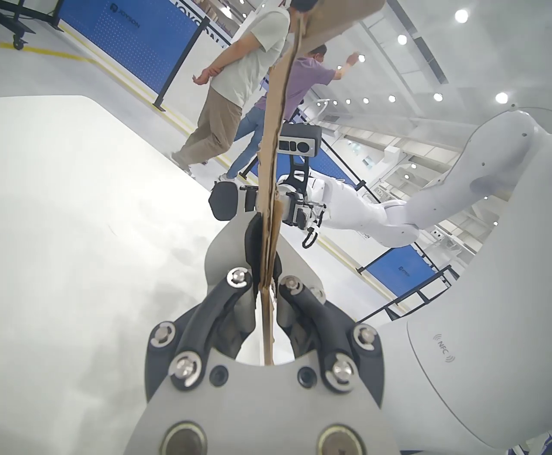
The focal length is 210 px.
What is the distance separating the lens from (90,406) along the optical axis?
0.165 meters

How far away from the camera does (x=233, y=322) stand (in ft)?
0.288

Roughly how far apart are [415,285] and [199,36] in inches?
202.58

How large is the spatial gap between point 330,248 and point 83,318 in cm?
365.4

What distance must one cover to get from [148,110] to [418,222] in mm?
2928

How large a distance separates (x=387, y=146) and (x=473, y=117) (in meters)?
1.856

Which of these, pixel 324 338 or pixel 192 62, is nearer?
pixel 324 338

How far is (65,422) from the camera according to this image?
0.145 metres

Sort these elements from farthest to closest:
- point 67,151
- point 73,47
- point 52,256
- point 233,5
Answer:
1. point 233,5
2. point 73,47
3. point 67,151
4. point 52,256

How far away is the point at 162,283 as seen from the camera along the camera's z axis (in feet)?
1.012

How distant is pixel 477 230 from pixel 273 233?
623.7cm

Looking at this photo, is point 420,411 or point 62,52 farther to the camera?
point 62,52

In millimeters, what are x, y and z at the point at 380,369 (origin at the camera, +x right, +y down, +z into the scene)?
(36, 43, 61)

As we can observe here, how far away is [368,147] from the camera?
17.902 ft

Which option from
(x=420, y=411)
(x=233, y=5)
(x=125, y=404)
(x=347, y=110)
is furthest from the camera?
(x=347, y=110)

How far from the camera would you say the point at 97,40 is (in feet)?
7.352

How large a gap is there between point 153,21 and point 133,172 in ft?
9.910

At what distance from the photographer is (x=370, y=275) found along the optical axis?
12.732 feet

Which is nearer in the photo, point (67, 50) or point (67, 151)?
point (67, 151)

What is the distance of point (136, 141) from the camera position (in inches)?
20.49

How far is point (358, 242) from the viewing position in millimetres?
3612

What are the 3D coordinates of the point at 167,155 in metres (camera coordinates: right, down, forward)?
(-0.928, -0.729, 1.962)

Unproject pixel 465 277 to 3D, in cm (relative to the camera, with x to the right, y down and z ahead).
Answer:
(30.2, 6.9, 29.0)
